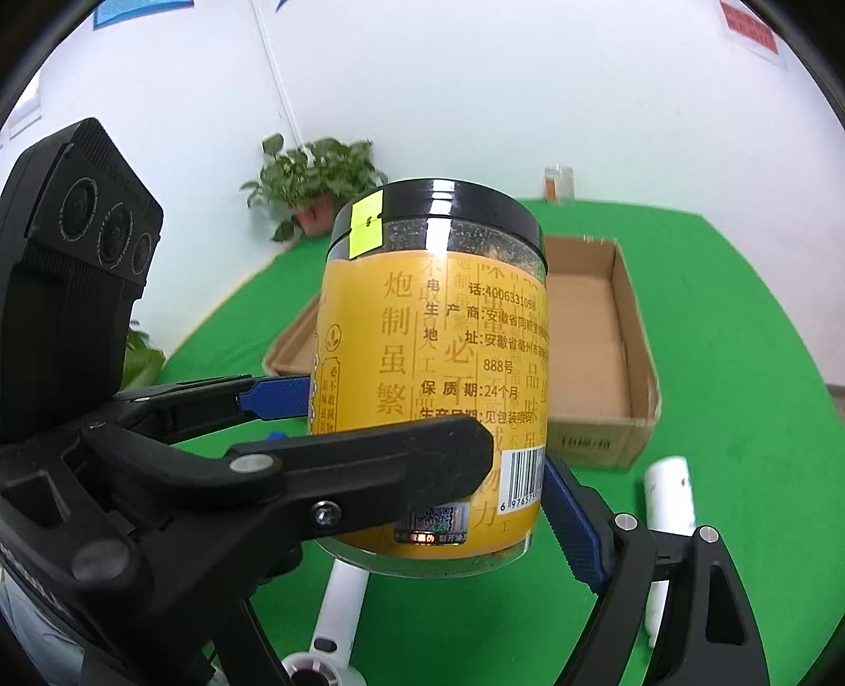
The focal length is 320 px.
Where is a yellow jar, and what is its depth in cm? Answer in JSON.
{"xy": [432, 320], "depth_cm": 8.6}
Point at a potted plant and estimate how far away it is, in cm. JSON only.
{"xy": [315, 177], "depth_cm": 79.2}
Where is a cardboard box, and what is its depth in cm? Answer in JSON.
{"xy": [602, 377], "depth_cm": 34.3}
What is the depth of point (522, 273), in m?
0.098
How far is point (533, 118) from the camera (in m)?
0.671
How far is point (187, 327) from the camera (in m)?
0.748
